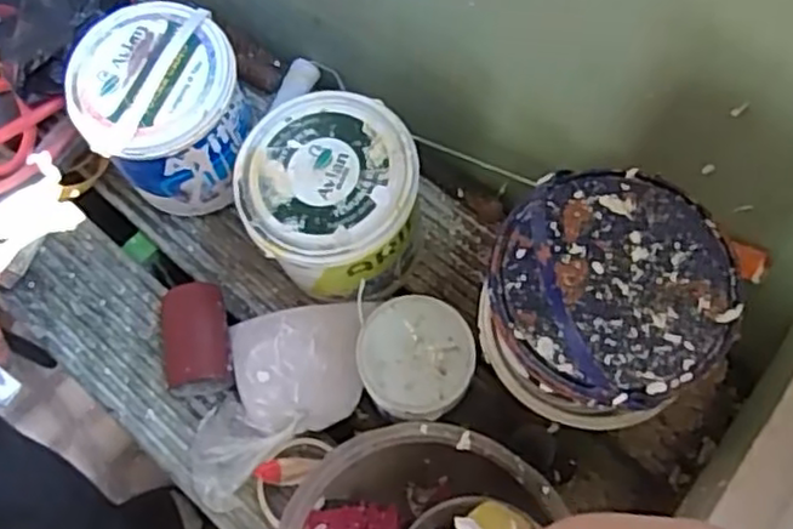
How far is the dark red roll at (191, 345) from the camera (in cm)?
86.6
